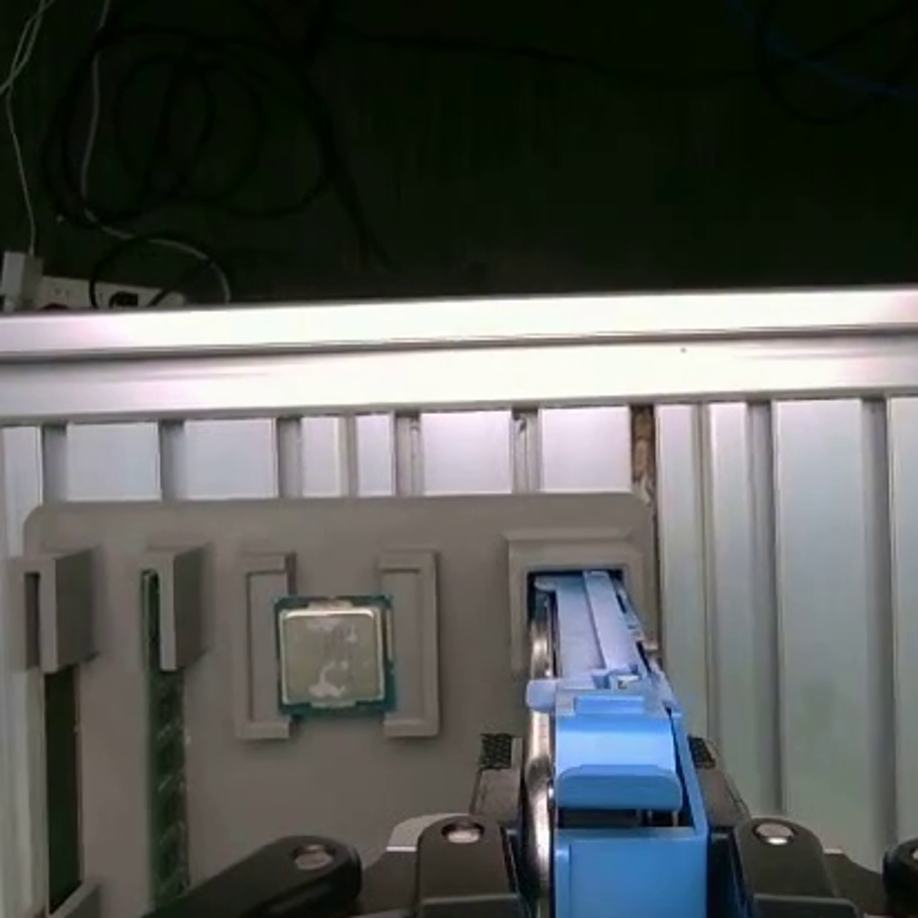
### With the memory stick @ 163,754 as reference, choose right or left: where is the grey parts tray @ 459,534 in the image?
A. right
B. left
A

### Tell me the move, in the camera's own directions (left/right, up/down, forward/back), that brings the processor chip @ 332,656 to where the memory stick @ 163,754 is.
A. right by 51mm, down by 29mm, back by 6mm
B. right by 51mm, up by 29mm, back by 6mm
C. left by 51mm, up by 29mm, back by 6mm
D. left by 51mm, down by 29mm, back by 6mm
D

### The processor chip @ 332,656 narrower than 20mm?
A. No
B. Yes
A

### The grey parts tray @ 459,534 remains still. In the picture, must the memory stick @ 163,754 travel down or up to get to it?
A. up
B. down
A

